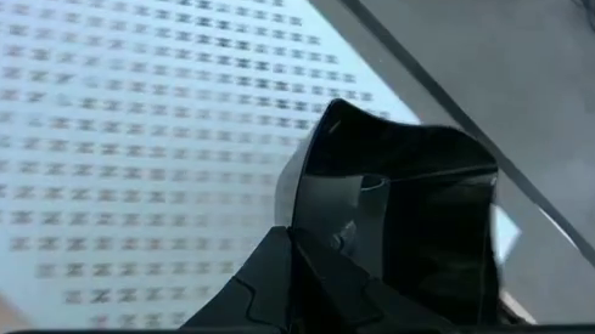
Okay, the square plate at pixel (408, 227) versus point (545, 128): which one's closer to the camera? The square plate at pixel (408, 227) sits closer.
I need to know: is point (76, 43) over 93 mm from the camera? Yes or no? yes
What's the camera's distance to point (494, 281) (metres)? Point (494, 281) sits about 0.145 m away.
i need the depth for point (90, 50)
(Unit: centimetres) 19.2 cm.
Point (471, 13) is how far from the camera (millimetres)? About 1968 mm.
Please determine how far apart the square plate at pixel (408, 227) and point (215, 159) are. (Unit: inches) Looks like 4.0 in.
